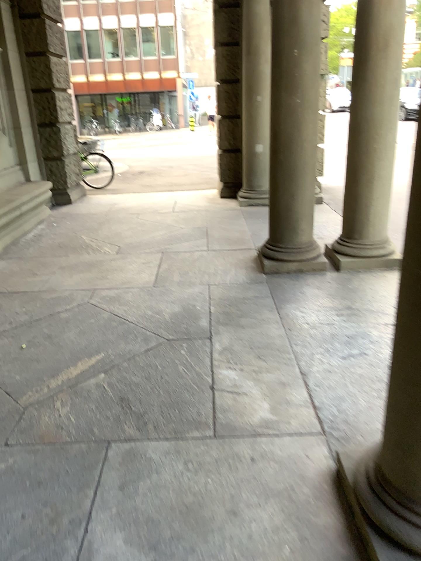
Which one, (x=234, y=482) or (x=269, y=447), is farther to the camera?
(x=269, y=447)

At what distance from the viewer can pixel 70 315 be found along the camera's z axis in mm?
3510

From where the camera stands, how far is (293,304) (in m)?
3.57

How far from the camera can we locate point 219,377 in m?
2.66

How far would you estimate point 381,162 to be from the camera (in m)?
3.96

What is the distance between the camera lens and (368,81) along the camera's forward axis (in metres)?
3.80

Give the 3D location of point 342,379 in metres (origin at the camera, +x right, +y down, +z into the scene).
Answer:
(0.73, 0.58, 2.58)

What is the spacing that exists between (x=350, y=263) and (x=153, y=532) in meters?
3.14

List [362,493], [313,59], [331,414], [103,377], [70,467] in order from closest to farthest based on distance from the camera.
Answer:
[362,493], [70,467], [331,414], [103,377], [313,59]

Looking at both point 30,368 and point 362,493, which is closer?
point 362,493

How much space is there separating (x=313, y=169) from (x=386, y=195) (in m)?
0.68

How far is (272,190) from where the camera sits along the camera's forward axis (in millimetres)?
4203

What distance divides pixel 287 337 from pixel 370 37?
2.50 m

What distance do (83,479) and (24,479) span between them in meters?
0.25

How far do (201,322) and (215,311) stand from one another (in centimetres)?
20

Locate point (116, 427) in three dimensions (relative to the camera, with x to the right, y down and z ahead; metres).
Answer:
(-0.45, 0.74, 2.27)

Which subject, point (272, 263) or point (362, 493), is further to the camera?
point (272, 263)

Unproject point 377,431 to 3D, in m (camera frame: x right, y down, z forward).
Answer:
(0.76, 0.71, 2.12)

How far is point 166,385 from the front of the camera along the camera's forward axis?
8.54 ft

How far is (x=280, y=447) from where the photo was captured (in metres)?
2.10

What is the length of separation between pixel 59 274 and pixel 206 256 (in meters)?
1.42

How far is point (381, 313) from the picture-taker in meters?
3.36

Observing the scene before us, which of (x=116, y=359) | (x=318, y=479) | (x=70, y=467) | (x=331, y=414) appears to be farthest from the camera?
(x=116, y=359)
